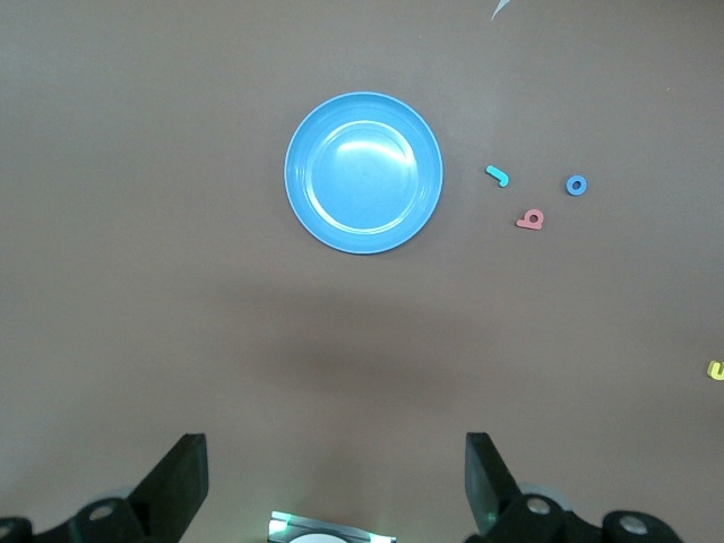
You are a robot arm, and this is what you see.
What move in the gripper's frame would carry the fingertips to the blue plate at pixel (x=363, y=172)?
7 millimetres to the right, 160 millimetres up, 413 millimetres forward
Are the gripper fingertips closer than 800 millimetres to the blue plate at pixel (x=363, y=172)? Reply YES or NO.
YES
